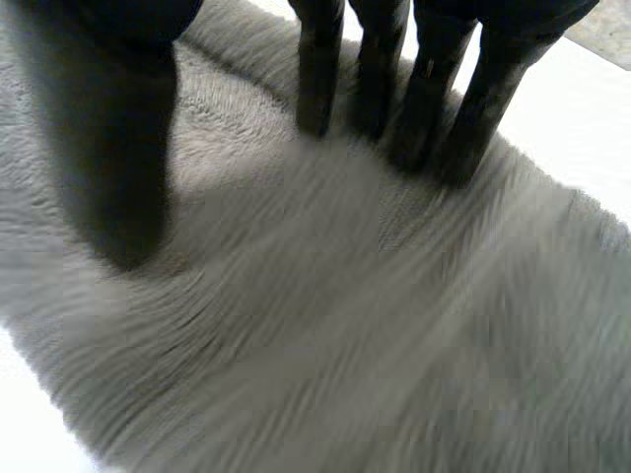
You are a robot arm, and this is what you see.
How far into the scene is the spot at (595, 63), counting from the camera? About 448 mm
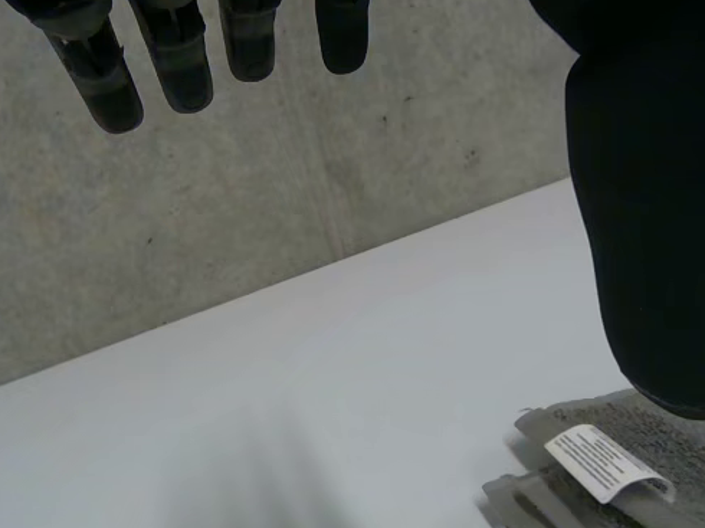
How far into the scene is the spot at (531, 242), counting from the camera? About 633 mm
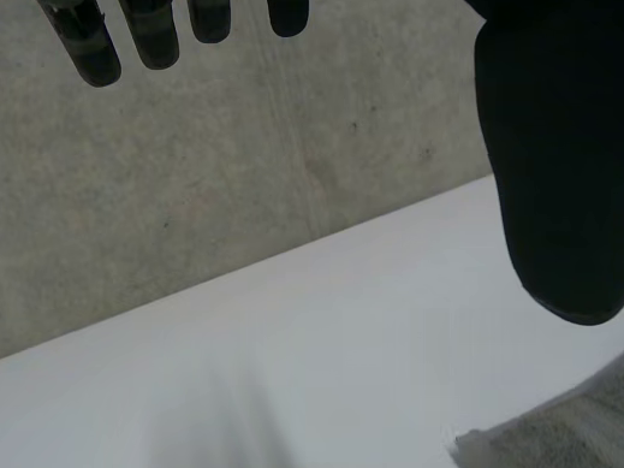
How far into the scene is the spot at (403, 101), counting from the camera? About 730 mm
